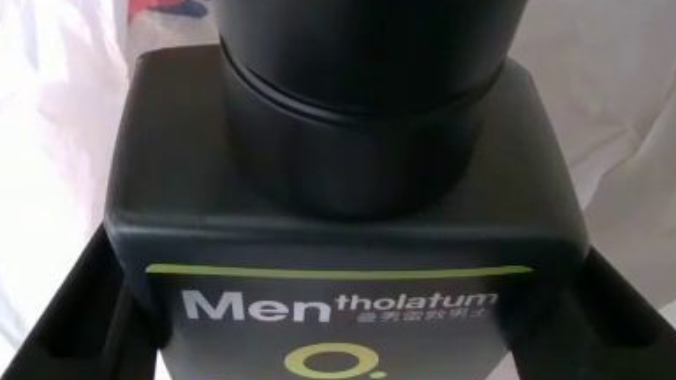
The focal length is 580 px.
Q: Range to the point at (382,73)?
(1) 0.093 m
(2) 0.139 m
(3) 0.042 m
(4) 0.062 m
A: 4
Q: In this picture, how far from the camera is the point at (294,164)?
(1) 0.126 m
(2) 0.072 m
(3) 0.220 m
(4) 0.041 m
A: 2
Q: distance camera the bottle at (347,245)
(1) 0.016 m
(2) 0.007 m
(3) 0.078 m
(4) 0.036 m
A: 3
Q: Give me the difference in range between the point at (617,0) and the point at (243,138), the first being farther.
(1) 0.070 m
(2) 0.147 m
A: 2
Q: Looking at this photo, is the point at (529,310) or the point at (321,183) farther from where the picture was taken?
(1) the point at (321,183)
(2) the point at (529,310)
A: 2
